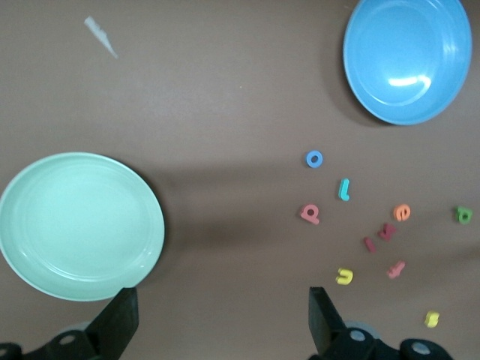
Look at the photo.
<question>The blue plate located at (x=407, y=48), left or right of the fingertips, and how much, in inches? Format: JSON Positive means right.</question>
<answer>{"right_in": 9.9}</answer>
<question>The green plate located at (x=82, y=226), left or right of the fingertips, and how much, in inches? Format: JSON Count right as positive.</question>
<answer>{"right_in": -8.0}</answer>
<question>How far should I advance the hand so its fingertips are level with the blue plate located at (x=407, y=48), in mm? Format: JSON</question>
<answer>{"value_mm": 280}</answer>
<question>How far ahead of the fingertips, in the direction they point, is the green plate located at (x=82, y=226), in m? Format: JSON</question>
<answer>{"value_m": 0.221}</answer>
